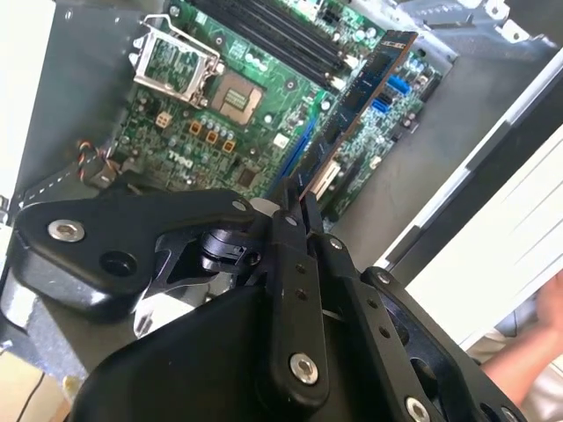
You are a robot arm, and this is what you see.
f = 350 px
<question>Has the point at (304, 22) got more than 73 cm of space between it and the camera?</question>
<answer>no</answer>
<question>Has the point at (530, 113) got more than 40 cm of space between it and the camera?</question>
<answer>no</answer>
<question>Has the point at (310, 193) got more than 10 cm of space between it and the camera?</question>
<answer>yes</answer>
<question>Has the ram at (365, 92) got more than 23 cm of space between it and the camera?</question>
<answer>no</answer>
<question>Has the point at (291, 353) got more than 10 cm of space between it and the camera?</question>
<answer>no</answer>
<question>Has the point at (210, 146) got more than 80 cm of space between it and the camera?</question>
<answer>no</answer>
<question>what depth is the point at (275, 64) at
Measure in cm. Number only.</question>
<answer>32.1</answer>
